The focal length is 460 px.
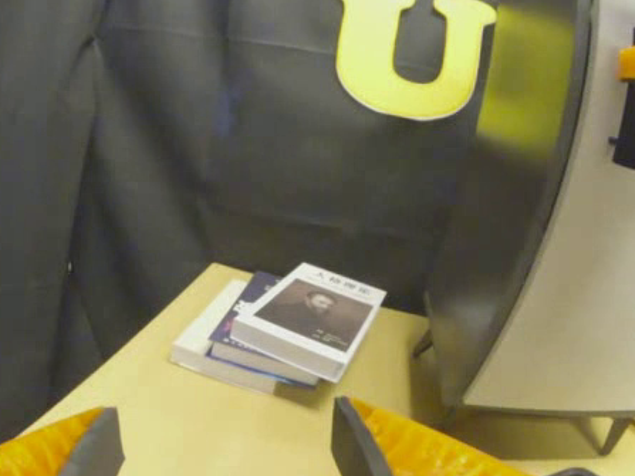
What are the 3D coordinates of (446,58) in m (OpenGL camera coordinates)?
(0.274, 0.391, -0.818)

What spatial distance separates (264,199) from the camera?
0.943m

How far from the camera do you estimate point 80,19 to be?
71.4 cm

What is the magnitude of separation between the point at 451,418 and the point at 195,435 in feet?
1.115

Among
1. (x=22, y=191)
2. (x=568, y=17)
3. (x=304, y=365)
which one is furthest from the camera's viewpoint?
(x=22, y=191)

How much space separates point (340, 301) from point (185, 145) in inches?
19.06

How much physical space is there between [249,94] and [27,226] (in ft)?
1.782

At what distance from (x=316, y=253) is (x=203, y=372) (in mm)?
420

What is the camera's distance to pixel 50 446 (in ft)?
0.345

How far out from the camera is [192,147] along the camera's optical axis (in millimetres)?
896

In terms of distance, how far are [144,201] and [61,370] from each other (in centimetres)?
53.9

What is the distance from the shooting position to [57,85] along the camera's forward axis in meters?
0.720

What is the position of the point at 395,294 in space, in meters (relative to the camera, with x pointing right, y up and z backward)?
(0.177, -0.144, -1.002)

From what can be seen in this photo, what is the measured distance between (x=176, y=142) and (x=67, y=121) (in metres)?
0.236

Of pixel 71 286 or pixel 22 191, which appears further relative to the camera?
pixel 71 286

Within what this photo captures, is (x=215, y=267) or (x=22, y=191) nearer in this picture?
(x=22, y=191)

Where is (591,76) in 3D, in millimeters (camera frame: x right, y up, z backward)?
(277, 164, -357)

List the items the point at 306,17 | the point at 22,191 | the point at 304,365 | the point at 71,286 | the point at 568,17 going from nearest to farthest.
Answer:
the point at 568,17
the point at 304,365
the point at 22,191
the point at 306,17
the point at 71,286

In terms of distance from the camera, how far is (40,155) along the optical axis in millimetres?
734

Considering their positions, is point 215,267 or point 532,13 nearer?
point 532,13

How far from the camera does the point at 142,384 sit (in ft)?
1.911

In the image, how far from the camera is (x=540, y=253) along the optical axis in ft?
1.420

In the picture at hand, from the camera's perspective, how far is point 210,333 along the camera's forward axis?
0.664 m
